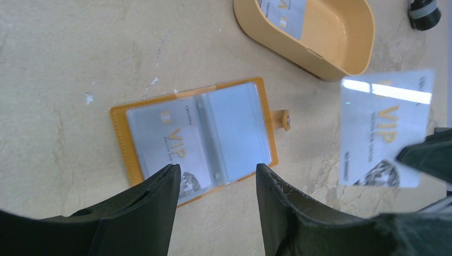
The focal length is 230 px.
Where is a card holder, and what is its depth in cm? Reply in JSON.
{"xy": [201, 128], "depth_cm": 21.8}
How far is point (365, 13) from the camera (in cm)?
29.1
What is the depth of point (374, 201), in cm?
38.4
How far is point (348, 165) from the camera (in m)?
0.17
